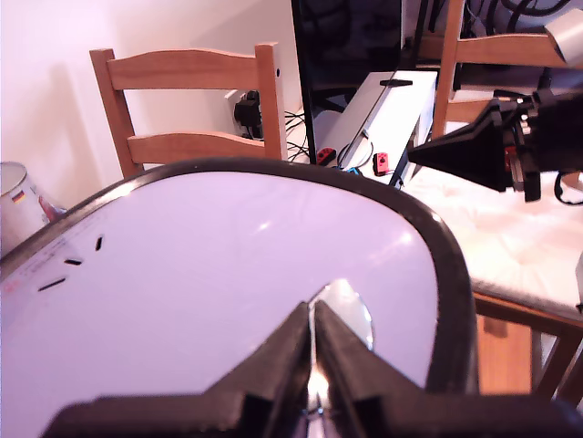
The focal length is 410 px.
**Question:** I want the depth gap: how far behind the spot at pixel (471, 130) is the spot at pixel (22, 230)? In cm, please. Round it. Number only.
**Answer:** 14

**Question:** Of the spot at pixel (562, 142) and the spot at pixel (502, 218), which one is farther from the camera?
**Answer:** spot at pixel (502, 218)

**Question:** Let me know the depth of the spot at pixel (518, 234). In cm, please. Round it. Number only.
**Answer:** 80

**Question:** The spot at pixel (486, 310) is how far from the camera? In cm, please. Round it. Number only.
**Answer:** 72

